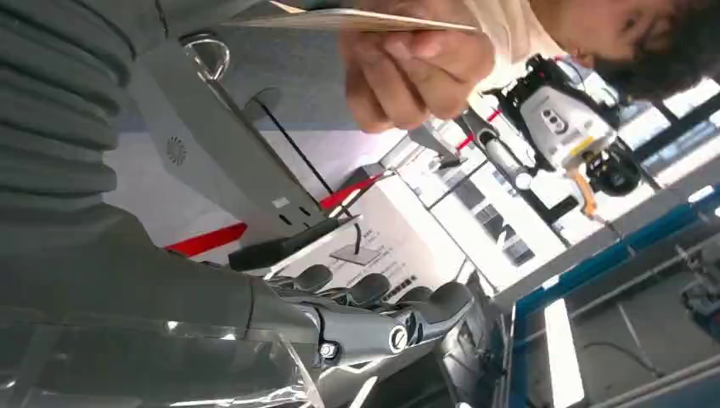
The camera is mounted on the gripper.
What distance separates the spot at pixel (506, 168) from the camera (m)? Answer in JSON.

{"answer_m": 1.89}

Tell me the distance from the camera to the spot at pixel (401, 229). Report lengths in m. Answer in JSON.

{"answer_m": 5.72}

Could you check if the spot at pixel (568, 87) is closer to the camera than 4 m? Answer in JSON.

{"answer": true}

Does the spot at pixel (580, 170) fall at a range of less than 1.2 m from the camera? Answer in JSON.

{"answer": false}

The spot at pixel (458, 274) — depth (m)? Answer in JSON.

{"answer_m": 5.58}

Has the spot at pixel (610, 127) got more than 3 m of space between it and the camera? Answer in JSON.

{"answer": false}

